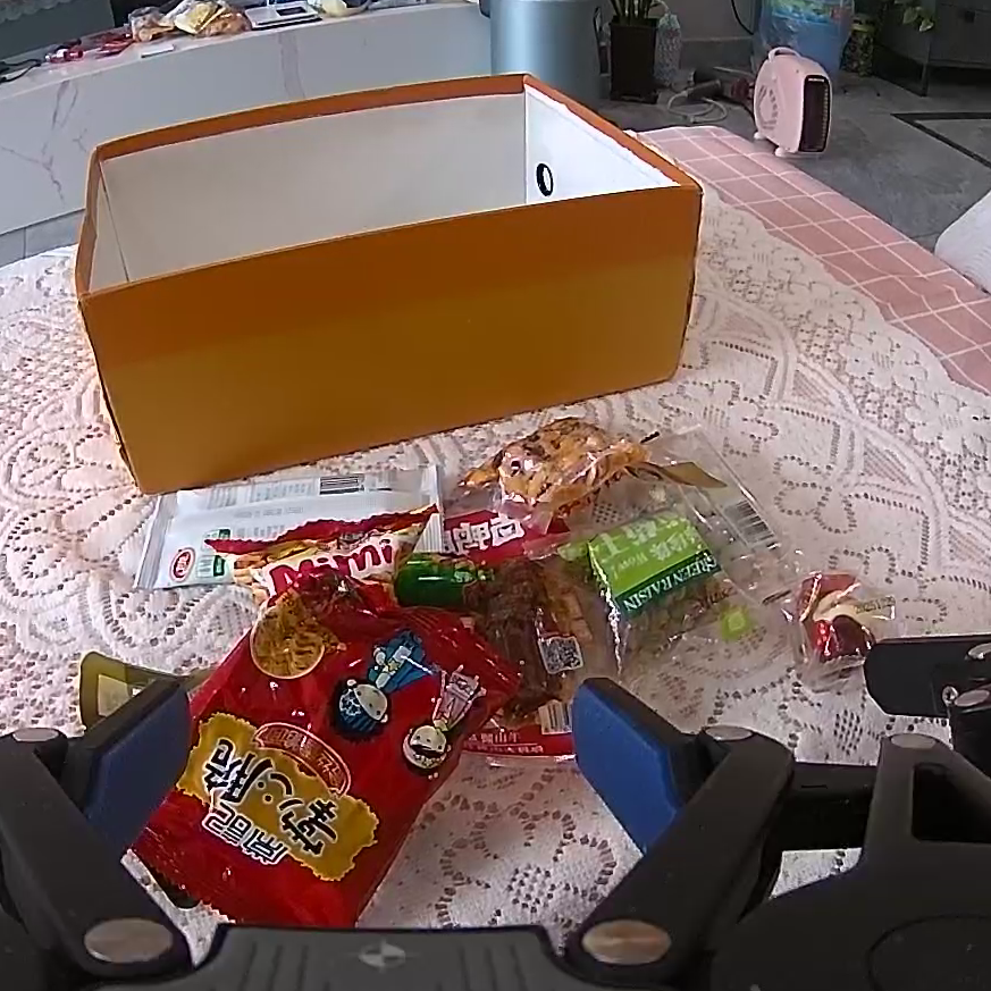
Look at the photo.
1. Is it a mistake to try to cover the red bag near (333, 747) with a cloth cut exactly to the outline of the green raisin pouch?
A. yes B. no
A. yes
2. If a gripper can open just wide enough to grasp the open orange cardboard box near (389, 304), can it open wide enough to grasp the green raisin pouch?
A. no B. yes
B. yes
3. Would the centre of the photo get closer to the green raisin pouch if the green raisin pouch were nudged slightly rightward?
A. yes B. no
B. no
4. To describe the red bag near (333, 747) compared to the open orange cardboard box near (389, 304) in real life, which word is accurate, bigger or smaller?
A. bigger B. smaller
B. smaller
